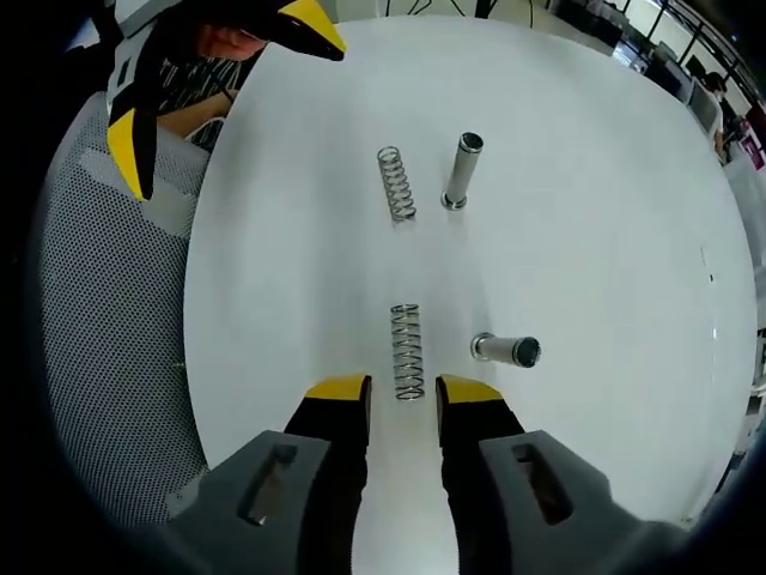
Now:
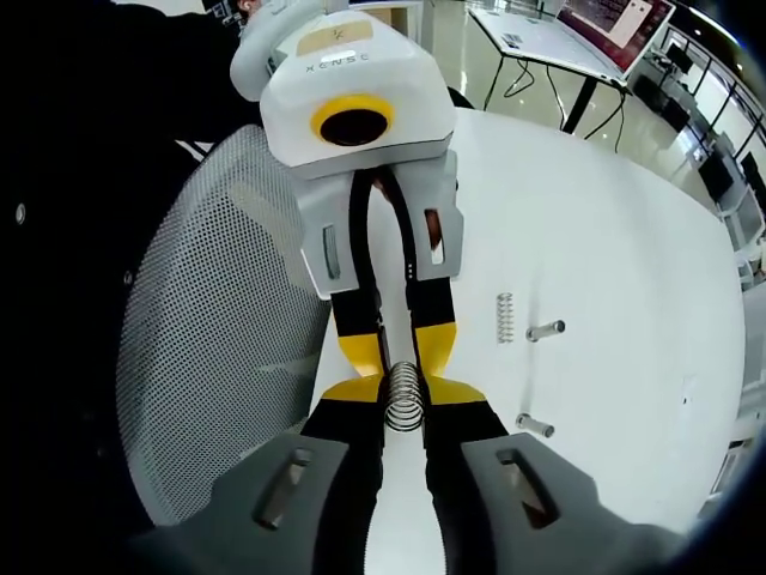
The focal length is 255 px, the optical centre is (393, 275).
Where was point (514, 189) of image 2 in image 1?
[391, 61]
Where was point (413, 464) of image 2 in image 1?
hidden
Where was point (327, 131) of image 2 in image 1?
moved
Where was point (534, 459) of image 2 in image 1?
on the gripper
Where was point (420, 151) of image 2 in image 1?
out of view
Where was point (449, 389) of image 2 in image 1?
on the gripper
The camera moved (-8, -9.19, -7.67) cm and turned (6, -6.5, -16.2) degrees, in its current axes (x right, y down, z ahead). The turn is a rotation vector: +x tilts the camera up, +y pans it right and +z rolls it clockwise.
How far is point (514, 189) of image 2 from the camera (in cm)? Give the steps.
In image 1: (391, 61)
Lens distortion: too large to triangulate
Depth by eye ~ 31.5 cm
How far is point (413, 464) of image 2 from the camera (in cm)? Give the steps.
In image 1: hidden, so can't triangulate
Depth by eye ~ 19.6 cm
